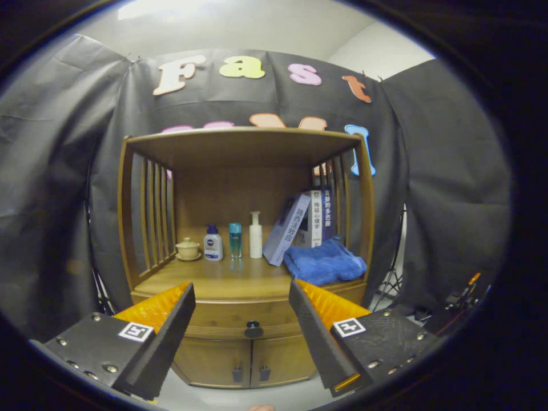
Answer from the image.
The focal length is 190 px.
**Question:** What's the camera's distance to the drawer at (238, 320)? Give it in centimetres.
**Answer:** ~32.5 cm.

**Question:** In this picture, how far from the camera is the books at (307, 220)? Give it in centimetres.
**Answer:** ~60.1 cm.

**Question:** how much farther is pixel (258, 250) compared to the towel at (324, 263)
Give it in centimetres.
**Answer:** ~24.6 cm.

**Question:** pixel (367, 293) further from lens than pixel (273, 145)
Reply YES or NO.
**Answer:** YES.

**Question:** Guess how far pixel (113, 194) is from the lens. Give it in centimetres.
**Answer:** ~55.7 cm.

